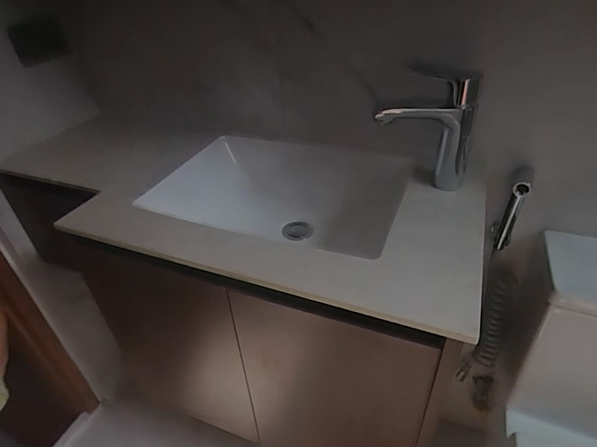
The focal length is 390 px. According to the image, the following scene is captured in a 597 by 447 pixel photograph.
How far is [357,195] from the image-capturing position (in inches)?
30.54

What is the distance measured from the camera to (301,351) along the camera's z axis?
55.0cm

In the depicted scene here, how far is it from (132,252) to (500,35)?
61.3 cm

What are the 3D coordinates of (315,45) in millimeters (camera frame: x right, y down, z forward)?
(32, -331, 720)

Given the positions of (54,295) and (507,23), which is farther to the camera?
(54,295)

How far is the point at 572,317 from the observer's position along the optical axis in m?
0.615

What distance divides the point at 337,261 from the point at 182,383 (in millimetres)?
452

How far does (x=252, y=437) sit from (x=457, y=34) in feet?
2.652

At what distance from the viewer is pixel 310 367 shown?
0.570 metres

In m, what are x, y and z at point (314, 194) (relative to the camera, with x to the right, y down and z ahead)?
(0.034, -0.061, 0.815)

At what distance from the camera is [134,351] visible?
73.2 centimetres

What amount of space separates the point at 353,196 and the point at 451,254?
1.067ft

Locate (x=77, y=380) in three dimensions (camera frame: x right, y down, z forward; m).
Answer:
(-0.646, 0.461, 1.132)

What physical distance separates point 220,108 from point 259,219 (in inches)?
10.50

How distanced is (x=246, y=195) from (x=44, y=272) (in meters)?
0.534

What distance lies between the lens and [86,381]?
115.5 centimetres

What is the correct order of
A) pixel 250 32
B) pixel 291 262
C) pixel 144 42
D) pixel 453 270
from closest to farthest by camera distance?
pixel 453 270
pixel 291 262
pixel 250 32
pixel 144 42

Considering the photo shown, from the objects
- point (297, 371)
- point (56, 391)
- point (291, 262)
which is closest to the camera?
point (291, 262)

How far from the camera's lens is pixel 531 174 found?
682mm

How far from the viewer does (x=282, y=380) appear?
61.9 centimetres

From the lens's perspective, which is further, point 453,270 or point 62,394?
point 62,394

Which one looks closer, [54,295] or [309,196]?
[309,196]

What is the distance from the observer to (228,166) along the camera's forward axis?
840 millimetres
